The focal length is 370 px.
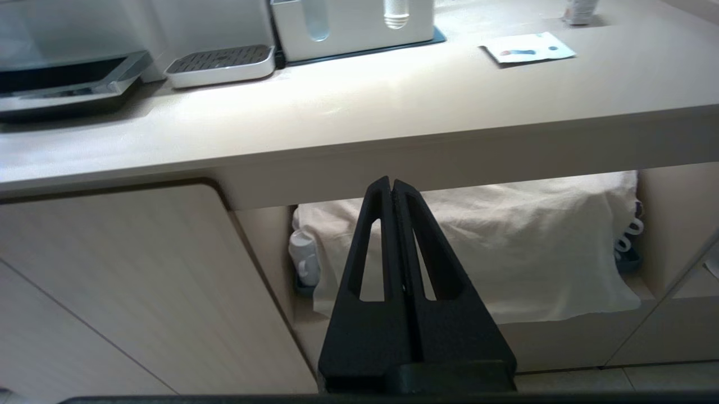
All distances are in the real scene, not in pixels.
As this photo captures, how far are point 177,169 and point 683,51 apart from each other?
759 millimetres

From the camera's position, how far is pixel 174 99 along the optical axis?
62.3 centimetres

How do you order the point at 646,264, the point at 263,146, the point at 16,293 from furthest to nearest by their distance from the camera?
the point at 646,264, the point at 16,293, the point at 263,146

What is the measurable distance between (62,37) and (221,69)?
0.28 m

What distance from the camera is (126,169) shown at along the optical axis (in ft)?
1.60

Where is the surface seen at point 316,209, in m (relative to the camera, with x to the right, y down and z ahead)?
(-0.097, 0.007, 0.825)

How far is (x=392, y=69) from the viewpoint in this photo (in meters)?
0.61

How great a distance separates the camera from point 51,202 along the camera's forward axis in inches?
20.59

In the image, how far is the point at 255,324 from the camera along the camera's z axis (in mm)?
773

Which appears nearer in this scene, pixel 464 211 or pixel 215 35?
pixel 215 35

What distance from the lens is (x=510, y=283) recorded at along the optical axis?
812 millimetres

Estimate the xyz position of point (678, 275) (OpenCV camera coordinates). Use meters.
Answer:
(0.650, 0.140, 0.732)

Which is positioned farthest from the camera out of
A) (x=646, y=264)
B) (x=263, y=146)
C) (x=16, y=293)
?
(x=646, y=264)

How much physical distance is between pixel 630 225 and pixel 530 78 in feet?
1.57

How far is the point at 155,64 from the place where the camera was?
657mm

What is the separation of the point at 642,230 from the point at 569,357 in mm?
424

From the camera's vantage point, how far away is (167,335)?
0.81m

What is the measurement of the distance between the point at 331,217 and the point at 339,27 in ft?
1.26

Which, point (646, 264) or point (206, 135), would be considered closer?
point (206, 135)

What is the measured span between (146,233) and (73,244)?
13.5 cm

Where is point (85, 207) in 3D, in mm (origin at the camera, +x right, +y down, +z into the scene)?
(-403, 1, 529)

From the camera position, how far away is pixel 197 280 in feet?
2.16

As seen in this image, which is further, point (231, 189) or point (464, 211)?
point (464, 211)
